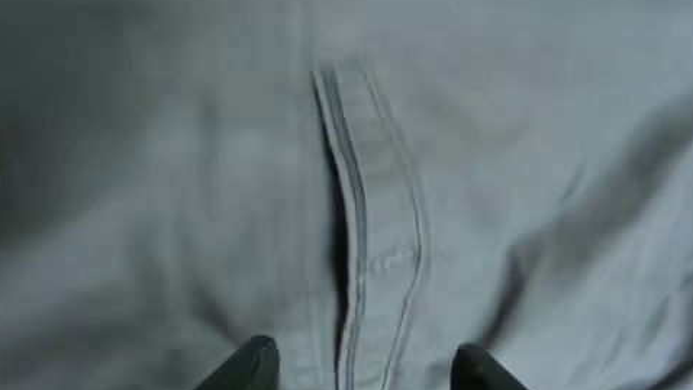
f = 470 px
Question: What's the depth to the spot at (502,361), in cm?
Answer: About 24.8 centimeters.

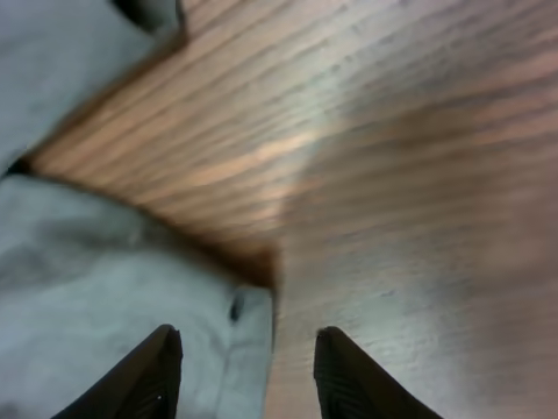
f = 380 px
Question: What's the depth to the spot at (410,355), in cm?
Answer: About 16.6 centimeters.

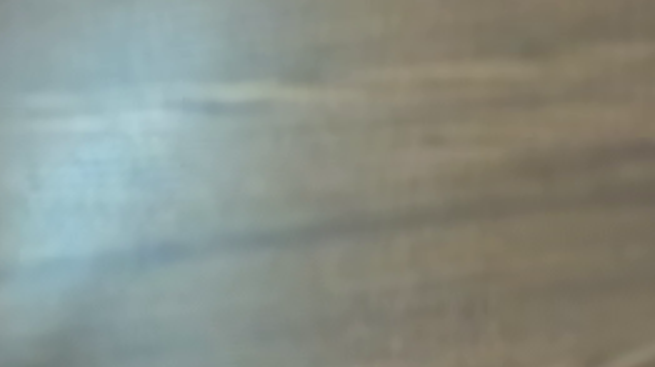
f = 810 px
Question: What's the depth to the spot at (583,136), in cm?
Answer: About 47.4 centimeters.

